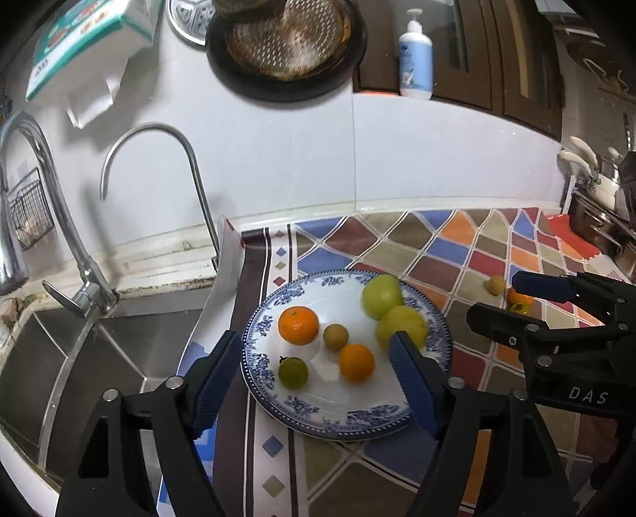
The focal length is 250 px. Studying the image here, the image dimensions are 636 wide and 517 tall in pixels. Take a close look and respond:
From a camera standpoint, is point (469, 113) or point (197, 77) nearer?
point (197, 77)

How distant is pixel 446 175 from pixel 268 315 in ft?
1.327

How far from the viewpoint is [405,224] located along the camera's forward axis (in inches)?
16.02

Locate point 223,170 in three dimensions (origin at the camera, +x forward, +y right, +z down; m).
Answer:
(0.347, -0.145, -0.158)

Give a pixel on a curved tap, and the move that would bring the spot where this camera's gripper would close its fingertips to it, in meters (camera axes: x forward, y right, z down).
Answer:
[194, 166], offset (0.119, -0.145, -0.159)

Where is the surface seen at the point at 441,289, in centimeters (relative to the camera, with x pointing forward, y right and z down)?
(30.2, 17.2, 2.7)

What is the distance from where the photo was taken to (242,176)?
358 millimetres

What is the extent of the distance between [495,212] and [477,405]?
0.516 meters

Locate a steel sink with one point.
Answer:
(79, 357)

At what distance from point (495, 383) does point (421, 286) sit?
6.56 inches

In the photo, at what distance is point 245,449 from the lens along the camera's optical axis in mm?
161

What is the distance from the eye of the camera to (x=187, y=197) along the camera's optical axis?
0.360 metres

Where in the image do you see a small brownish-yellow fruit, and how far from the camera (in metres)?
(336,337), 0.233 metres

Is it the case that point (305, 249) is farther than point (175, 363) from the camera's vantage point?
Yes

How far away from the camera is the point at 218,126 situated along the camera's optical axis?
303 mm

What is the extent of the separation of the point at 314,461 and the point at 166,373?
21.2 centimetres

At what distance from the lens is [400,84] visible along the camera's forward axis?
12.85 inches

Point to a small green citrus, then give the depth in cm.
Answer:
(293, 372), 20.1 cm

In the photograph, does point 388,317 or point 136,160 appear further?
point 136,160

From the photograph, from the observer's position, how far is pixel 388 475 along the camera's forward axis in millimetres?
135

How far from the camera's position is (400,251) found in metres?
0.383
